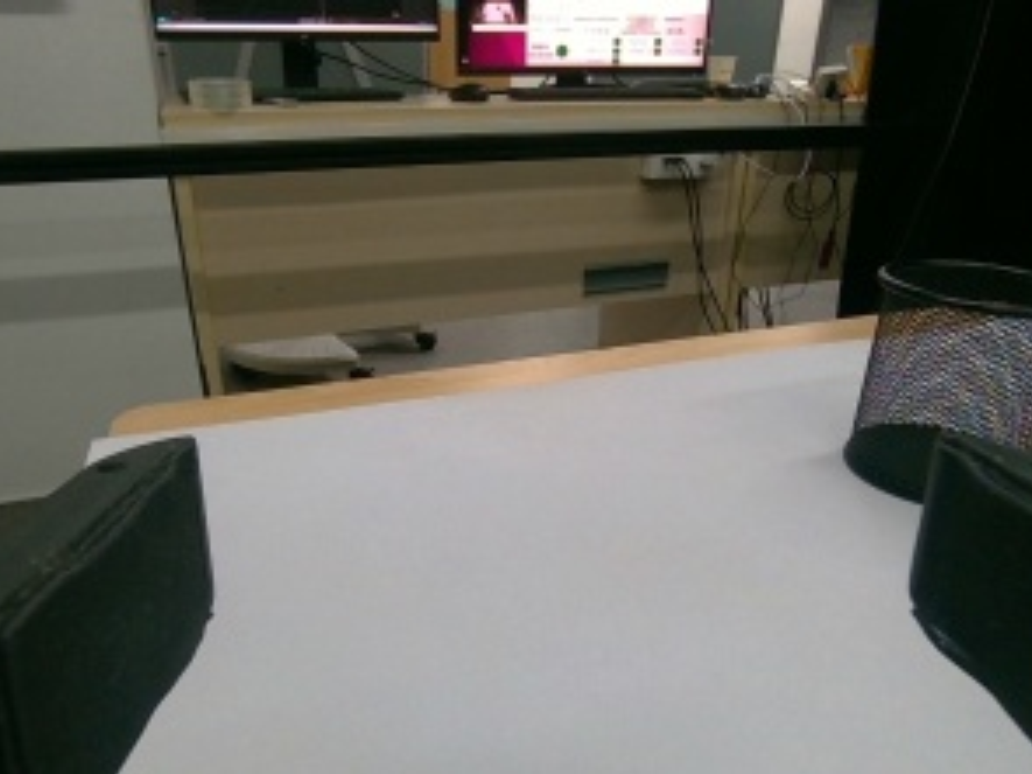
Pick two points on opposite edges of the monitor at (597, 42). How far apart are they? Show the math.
Physical size ~ 59.1 cm
Endpoints: (460, 42), (704, 42)
Size in pixels = 704 - 460 = 244 px
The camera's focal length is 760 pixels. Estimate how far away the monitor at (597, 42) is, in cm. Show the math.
Distance from the camera = focal length * physical size / size in pixels = 760 * 59.1 / 244 = 184.1 cm
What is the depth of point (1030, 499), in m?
0.075
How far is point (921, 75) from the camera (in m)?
1.367
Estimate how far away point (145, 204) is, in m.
1.276
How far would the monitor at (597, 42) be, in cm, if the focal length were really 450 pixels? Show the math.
Distance from the camera = focal length * physical size / size in pixels = 450 * 59.1 / 244 = 109.0 cm
